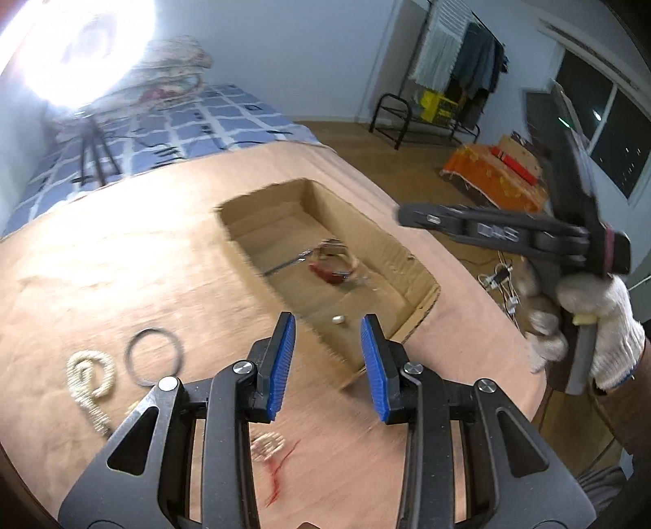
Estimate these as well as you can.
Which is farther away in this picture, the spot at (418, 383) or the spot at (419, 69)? The spot at (419, 69) is deeper.
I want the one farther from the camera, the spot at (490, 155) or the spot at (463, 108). My answer is the spot at (463, 108).
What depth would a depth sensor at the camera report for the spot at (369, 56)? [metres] I'd say 1.54 meters.
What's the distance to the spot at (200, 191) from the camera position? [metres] The depth is 0.40 meters.
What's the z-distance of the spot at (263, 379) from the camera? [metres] Close to 0.07 meters.
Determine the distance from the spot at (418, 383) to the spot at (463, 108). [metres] roughly 2.69 meters
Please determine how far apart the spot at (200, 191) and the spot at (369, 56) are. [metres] It's about 1.97 meters.
